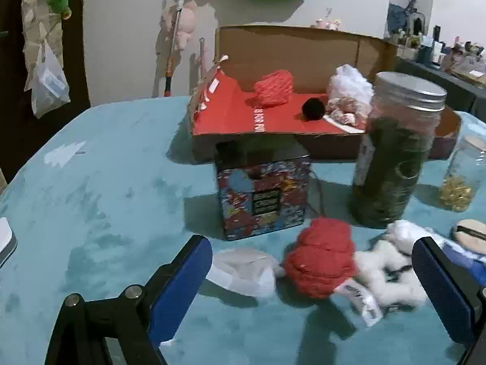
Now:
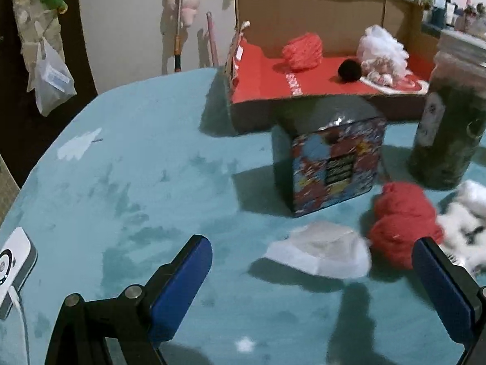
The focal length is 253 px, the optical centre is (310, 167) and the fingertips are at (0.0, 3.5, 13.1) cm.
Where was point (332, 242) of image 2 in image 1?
[245, 264]
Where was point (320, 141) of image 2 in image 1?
[243, 176]
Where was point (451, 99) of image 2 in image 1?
[383, 140]
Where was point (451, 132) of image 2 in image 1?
[383, 173]
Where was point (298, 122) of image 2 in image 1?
[230, 157]
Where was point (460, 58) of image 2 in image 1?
[393, 101]
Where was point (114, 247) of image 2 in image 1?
[80, 247]
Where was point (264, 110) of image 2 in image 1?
[214, 143]
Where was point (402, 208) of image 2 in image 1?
[315, 241]
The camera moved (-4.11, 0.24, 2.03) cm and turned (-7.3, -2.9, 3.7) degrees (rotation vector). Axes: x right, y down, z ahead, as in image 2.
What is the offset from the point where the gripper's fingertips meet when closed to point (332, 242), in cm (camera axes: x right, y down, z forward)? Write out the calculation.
Same point in image 1: (245, 264)
Lens distortion: too large to triangulate
Estimated depth ≈ 13.1 cm
Right of the camera = (x - centre x) * depth / focal length = (332 - 310) * 13.1 / 253 = 1.1 cm
Down from the camera = (y - centre y) * depth / focal length = (242 - 167) * 13.1 / 253 = 3.9 cm
From the fingertips = (right, down, depth) - fingertips = (1.1, 3.9, 13.1) - (0.0, 3.5, 13.1) = (1.1, 0.4, 0.0) cm
Is that point where the fingertips would close? yes
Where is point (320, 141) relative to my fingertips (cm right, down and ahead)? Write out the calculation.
Same point in image 1: (243, 176)
Lens distortion: small
With the camera's turn undone = (243, 176) rotated by (7.3, 2.9, -3.7) degrees = (256, 148)
Shift in x = 256 - 320 = -64 px
Pixels from centre = 256 - 310 = -54 px
Depth = (focal length * move right - pixels from centre * move ahead) / shift = (253 * (-4.11) - (-54) * 2.03) / (-64) = (-1039.83 - (-109.62)) / (-64) = -930.21 / (-64) = 14.5 cm
Right of the camera = (x - centre x) * depth / focal length = (320 - 310) * 14.5 / 253 = 0.6 cm
Down from the camera = (y - centre y) * depth / focal length = (141 - 167) * 14.5 / 253 = -1.5 cm
From the fingertips = (right, down, depth) - fingertips = (0.6, -1.5, 14.5) - (0.0, 3.5, 13.1) = (0.6, -5.0, 1.4) cm
Is that point where the fingertips would close? no
